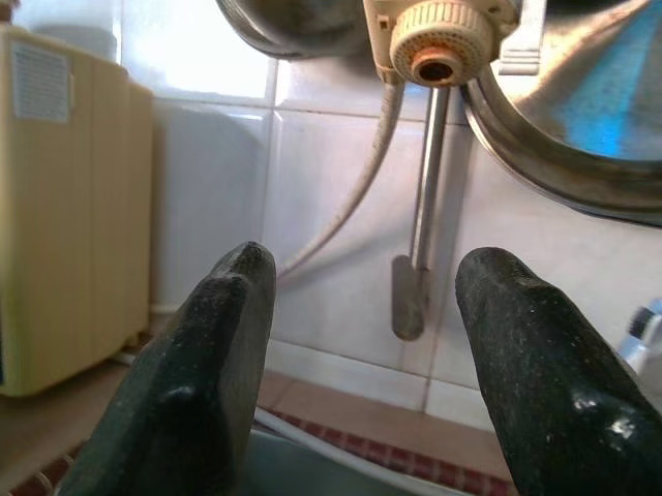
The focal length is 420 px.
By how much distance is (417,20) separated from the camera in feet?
0.565

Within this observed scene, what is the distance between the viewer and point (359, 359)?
0.418 m

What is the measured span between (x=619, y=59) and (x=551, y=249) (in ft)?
0.507

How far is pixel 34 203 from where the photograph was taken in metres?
0.298

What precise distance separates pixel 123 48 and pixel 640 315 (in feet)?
1.749

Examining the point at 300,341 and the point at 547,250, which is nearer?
the point at 547,250

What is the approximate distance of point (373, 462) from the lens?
0.333 m

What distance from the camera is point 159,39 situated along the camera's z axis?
44.2 centimetres

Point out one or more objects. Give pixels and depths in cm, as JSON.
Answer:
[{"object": "faucet pipe", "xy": [424, 206], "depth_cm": 35.2}]

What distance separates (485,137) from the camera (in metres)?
0.350

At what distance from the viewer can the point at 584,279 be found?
352mm

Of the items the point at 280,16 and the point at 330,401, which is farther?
the point at 330,401

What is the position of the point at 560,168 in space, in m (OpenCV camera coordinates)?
(0.172, -0.053, 0.302)

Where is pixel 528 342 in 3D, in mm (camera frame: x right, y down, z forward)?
(33, 17, 68)

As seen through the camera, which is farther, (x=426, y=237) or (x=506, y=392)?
(x=426, y=237)

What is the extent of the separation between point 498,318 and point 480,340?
11mm

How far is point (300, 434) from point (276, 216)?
206mm

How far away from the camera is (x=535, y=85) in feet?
0.955
